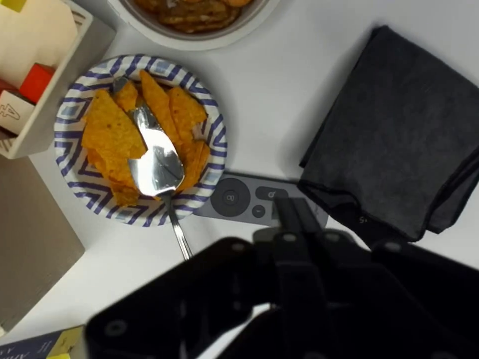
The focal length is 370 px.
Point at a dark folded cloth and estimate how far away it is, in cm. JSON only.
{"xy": [403, 129], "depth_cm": 33.5}
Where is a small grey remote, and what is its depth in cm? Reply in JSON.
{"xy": [230, 197], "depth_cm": 35.7}
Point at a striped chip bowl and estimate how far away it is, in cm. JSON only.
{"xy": [215, 144], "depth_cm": 31.9}
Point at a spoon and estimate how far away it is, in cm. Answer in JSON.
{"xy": [159, 164], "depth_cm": 33.0}
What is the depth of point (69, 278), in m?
0.382
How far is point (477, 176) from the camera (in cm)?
35.0
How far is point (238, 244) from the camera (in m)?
0.120
